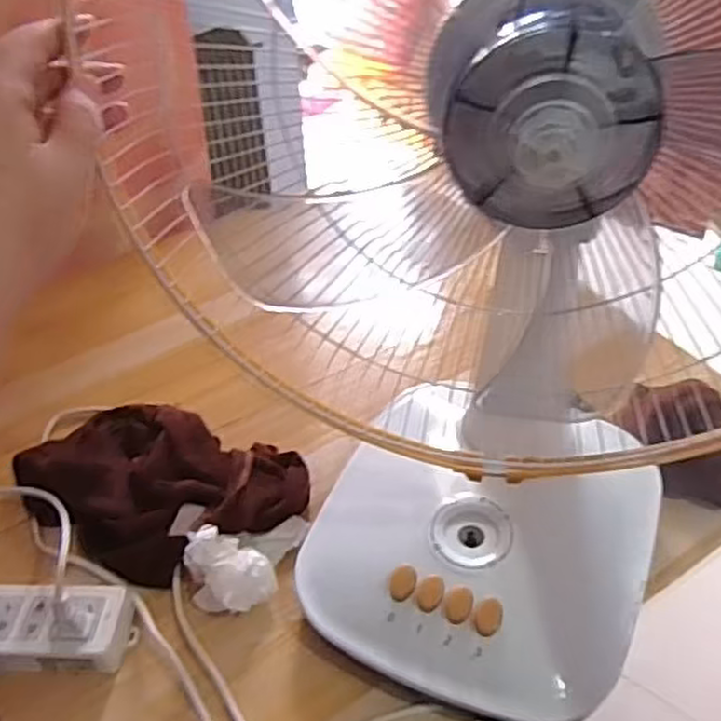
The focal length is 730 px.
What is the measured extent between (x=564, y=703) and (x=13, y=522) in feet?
1.55

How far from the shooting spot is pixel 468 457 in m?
0.46

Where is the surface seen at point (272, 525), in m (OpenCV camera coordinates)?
(-0.074, 0.138, 0.613)

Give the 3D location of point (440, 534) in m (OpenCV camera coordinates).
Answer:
(0.059, 0.128, 0.540)

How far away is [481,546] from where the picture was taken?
536mm

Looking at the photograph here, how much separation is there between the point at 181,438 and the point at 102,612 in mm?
149

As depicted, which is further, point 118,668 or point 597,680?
point 118,668

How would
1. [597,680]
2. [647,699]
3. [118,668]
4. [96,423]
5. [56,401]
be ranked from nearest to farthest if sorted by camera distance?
[597,680]
[118,668]
[96,423]
[56,401]
[647,699]

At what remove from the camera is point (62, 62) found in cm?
32.9

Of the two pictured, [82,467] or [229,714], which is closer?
[229,714]

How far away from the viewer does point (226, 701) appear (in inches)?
20.32

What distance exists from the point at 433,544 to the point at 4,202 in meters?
0.37

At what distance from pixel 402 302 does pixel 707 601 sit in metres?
0.74

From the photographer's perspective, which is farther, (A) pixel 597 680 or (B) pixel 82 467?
(B) pixel 82 467

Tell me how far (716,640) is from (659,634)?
85mm

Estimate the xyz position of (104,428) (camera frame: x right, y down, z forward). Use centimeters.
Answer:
(-23.5, 6.3, 67.4)

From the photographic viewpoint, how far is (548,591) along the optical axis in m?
0.51

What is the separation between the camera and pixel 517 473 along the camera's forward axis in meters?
0.46

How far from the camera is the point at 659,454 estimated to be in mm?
426

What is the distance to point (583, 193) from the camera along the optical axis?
32.7 centimetres

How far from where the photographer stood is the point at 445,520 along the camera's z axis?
1.799ft

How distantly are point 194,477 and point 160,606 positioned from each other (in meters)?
0.10

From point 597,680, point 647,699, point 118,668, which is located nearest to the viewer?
point 597,680
